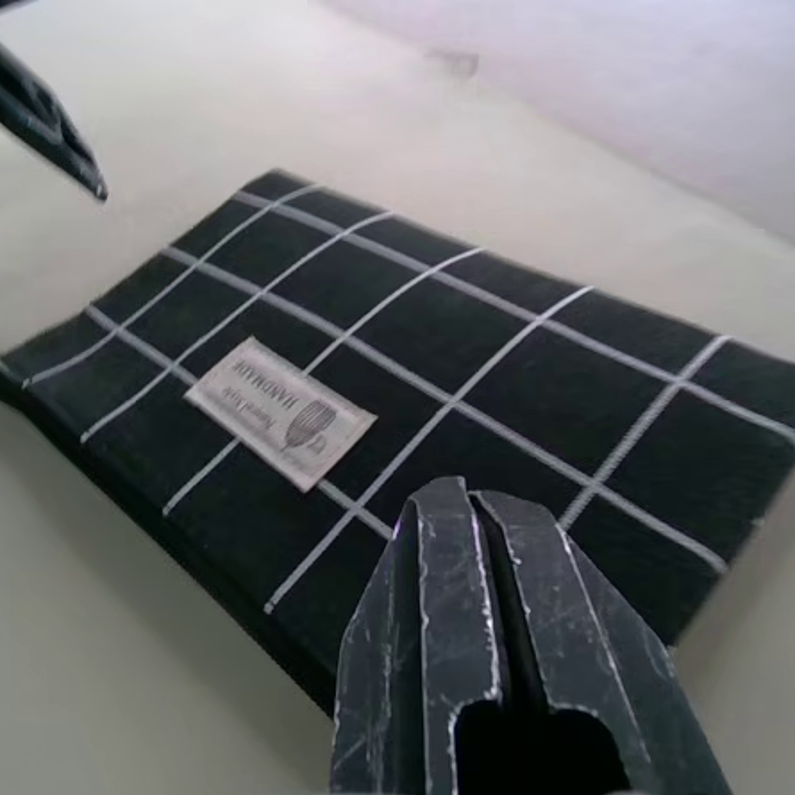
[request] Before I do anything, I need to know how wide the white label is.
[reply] Roughly 23 mm.
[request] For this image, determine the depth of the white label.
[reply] About 178 mm from the camera.
